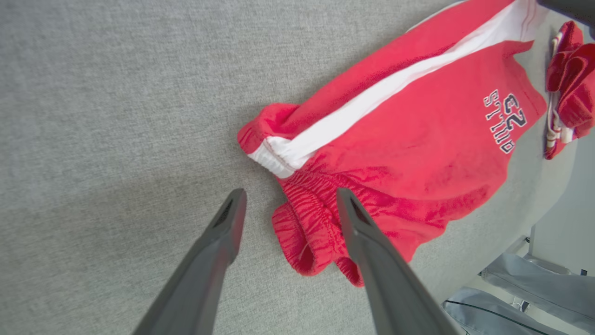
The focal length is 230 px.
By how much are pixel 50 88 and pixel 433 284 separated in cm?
38.8

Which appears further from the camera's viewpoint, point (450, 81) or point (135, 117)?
point (450, 81)

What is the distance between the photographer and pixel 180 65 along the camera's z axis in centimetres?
12.6

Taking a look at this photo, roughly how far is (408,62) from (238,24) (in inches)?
4.67

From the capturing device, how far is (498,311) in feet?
2.01

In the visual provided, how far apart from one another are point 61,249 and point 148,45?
0.12 metres

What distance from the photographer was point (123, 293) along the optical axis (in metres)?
0.12

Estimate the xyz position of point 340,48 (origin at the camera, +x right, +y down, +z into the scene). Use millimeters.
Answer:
(31, -98, 171)

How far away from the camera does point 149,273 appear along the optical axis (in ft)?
0.42

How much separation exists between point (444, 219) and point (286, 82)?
0.18m

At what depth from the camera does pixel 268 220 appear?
0.519 ft

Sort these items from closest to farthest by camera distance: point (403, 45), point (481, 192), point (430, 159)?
point (403, 45) → point (430, 159) → point (481, 192)

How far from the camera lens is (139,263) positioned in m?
0.13

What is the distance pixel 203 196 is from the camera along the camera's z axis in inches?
5.42

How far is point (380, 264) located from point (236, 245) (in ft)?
0.17

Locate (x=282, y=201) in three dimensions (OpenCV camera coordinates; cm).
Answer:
(-1.1, 1.7, 16.2)

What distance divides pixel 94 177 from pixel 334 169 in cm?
13.0

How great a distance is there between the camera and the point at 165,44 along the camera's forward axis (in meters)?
0.12

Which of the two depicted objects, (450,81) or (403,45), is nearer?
(403,45)

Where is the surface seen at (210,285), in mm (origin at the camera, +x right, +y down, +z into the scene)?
(-26, 32, 67)

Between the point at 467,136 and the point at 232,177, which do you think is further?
the point at 467,136

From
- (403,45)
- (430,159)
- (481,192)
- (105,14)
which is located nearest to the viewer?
(105,14)

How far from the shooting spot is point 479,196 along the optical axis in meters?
0.21
